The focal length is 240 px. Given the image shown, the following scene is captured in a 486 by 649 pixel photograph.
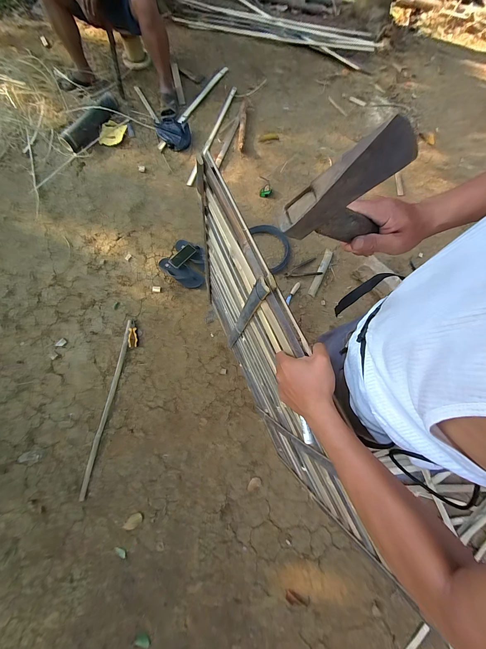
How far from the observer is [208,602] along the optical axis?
1.056m

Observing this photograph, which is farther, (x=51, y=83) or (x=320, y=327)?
(x=51, y=83)

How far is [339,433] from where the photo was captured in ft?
1.025

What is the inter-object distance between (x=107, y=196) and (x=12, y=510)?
5.798 ft

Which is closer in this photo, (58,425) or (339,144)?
(58,425)

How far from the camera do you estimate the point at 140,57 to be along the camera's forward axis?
1809 mm

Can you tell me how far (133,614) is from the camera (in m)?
1.066

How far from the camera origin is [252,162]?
1610 mm

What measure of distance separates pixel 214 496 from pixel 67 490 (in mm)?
731

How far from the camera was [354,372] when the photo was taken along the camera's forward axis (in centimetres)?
40.0

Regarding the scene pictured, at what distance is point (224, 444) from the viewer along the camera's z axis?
122.2cm

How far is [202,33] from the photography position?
187.7 centimetres

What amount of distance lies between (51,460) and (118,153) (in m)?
1.895

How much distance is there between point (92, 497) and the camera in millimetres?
1164

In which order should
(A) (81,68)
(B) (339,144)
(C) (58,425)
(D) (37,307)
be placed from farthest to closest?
(A) (81,68)
(B) (339,144)
(D) (37,307)
(C) (58,425)

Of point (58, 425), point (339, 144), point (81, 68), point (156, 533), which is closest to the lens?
point (156, 533)

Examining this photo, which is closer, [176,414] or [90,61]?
[176,414]

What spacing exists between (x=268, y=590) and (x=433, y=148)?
2856 mm

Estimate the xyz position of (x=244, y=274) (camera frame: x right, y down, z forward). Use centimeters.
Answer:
(0.2, -10.5, 50.3)

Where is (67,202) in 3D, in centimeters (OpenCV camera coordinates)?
(-111.9, -77.7, 151.2)

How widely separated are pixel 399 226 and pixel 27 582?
1941mm

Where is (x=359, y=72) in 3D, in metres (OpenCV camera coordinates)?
(0.909, -1.969, 1.859)

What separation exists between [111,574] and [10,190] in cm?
222.7
